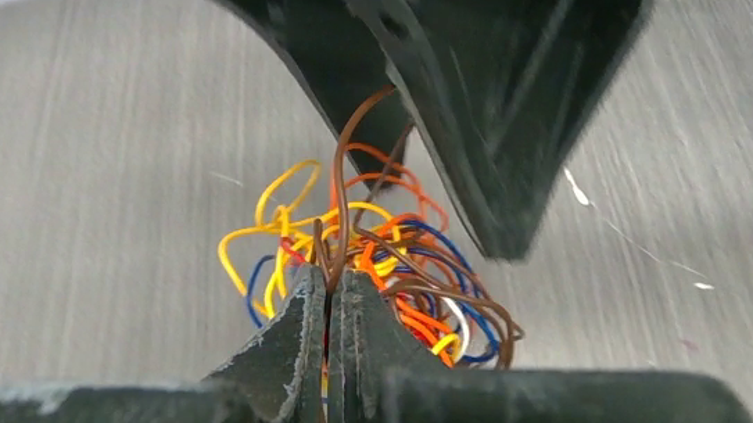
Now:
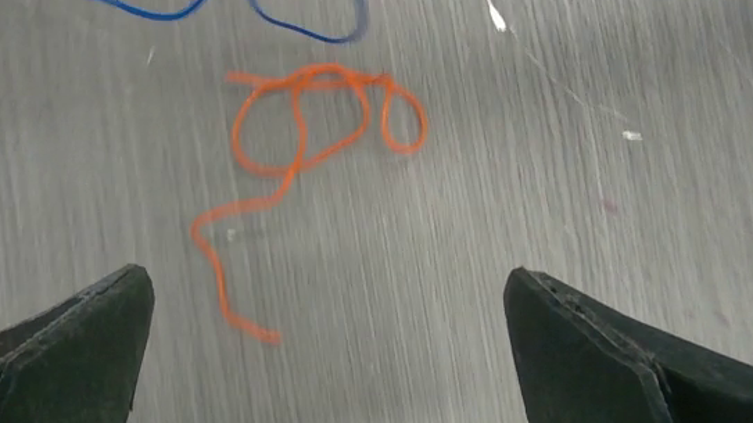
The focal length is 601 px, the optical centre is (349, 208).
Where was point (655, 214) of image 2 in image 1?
[734, 354]
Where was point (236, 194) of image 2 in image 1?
hidden
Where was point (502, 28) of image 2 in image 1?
[585, 202]
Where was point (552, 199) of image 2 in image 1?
[636, 337]
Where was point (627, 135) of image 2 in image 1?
[699, 285]
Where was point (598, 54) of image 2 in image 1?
[667, 222]
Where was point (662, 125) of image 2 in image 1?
[731, 279]
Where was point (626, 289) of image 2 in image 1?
hidden
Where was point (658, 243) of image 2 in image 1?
[740, 380]
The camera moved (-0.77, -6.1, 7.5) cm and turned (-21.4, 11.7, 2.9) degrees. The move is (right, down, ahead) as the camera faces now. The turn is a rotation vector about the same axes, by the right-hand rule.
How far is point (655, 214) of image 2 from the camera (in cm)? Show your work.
Match in image 1: (734, 354)
Lens distortion: small
With the camera's turn undone = (734, 354) rotated by (21.4, -11.7, -2.9) degrees = (575, 108)
Shift in y = 108 − 214 = -106 px
Pixels from centre = 108 − 208 = -100 px
Depth = (focal length × move down − pixels from centre × move ahead) / shift = (601 × (-6.1) − (-100) × 7.5) / (-106) = (-3666.1 − (-750)) / (-106) = -2916.1 / (-106) = 27.5 cm
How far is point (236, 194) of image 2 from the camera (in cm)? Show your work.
Match in image 1: hidden, so can't triangulate
Estimated depth ≈ 28.7 cm
